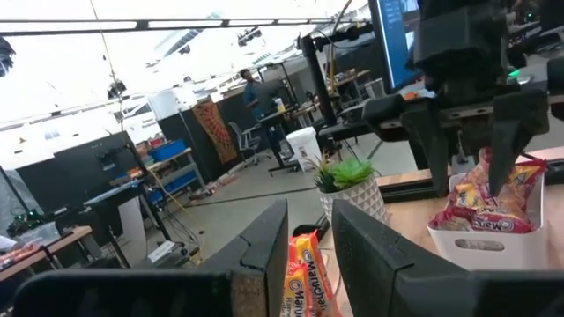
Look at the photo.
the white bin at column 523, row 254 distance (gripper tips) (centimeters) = 40.0
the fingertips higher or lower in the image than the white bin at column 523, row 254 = higher
